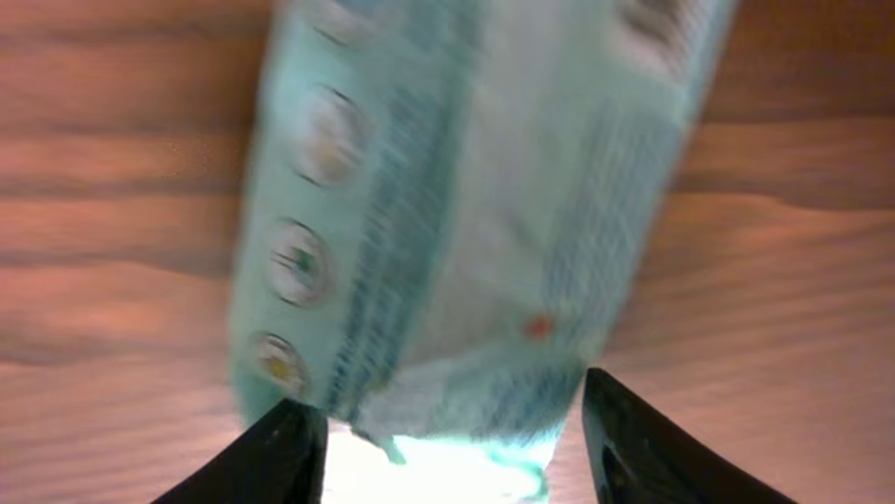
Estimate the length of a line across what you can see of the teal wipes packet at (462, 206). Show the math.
Real size ≈ 8.4 cm
Opposite edges: (255, 137), (637, 265)
Apparent size = √((637 − 255)² + (265 − 137)²) = 403 px
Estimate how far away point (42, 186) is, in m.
0.087
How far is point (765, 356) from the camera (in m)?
0.109
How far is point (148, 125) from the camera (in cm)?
8.6
